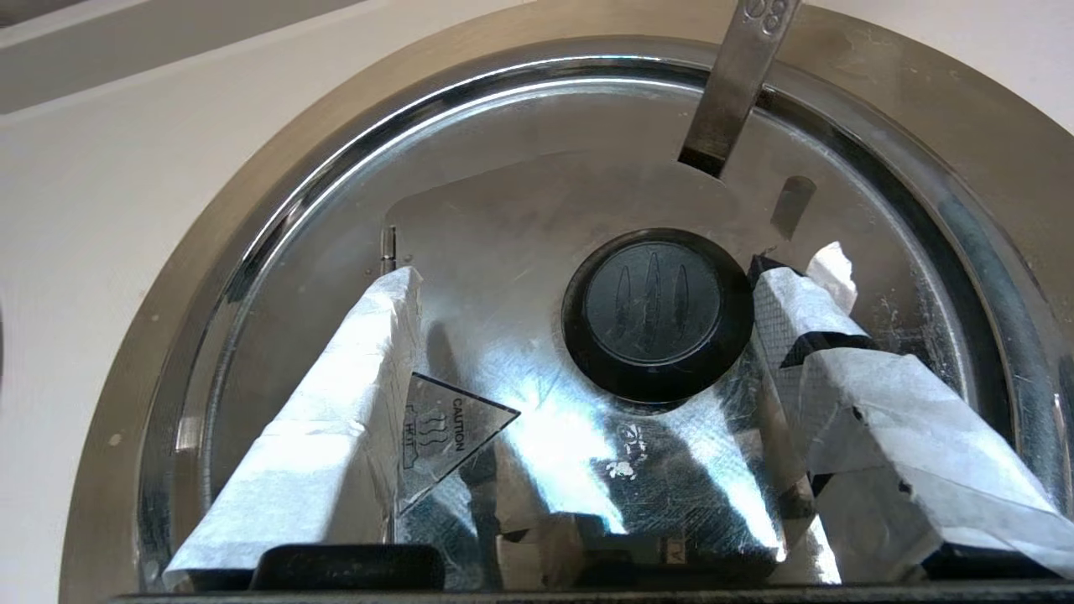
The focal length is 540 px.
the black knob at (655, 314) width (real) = 3 cm
